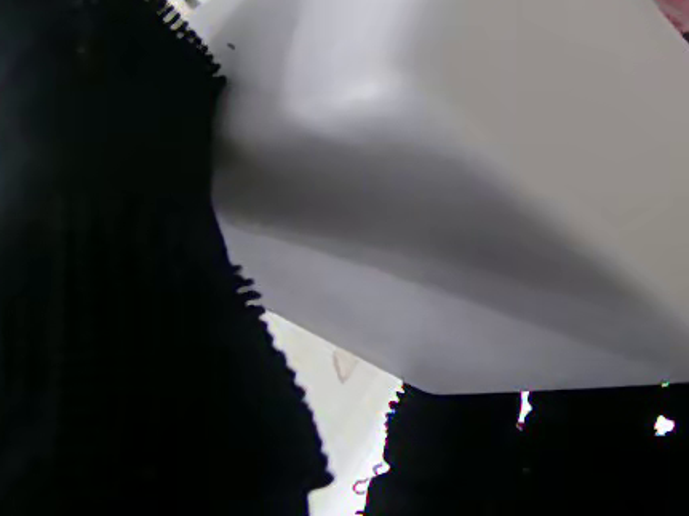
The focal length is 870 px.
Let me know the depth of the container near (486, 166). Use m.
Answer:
0.07 metres.
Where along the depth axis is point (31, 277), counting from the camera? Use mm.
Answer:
69 millimetres.
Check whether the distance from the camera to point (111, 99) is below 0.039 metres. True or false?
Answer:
False.
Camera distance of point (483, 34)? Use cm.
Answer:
7 centimetres.
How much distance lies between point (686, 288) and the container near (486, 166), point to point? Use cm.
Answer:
3 centimetres.
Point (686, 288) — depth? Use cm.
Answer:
9 centimetres.
